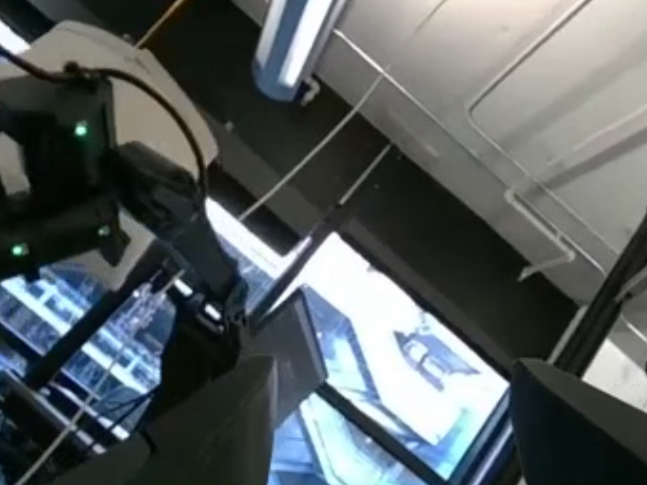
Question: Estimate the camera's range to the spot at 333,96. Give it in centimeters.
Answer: 366.4 cm

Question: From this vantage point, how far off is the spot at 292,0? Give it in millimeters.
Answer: 2349 mm

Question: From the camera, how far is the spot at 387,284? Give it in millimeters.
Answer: 3638 mm

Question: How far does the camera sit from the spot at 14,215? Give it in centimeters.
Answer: 41.7 cm

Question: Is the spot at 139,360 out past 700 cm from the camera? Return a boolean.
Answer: false

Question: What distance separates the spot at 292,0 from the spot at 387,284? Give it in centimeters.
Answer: 179.6 cm

